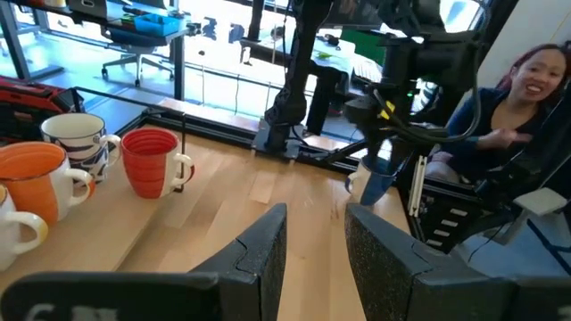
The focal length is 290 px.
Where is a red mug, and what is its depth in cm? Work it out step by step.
Position in the image: (149, 144)
Endpoints: (135, 129), (172, 189)
Size in pixels = sqrt((172 - 135)^2 + (189 - 129)^2) = 70 px
Actual size: about 12.0 cm
Depth = focal length * actual size / size in pixels = 290 * 12.0 / 70 = 49.7 cm
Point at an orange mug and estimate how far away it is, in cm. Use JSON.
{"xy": [38, 176], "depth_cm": 36.4}
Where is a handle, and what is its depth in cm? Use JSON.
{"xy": [76, 174], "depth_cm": 40.4}
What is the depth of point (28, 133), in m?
1.72
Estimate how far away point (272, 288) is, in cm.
7.2
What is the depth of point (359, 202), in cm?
69.4
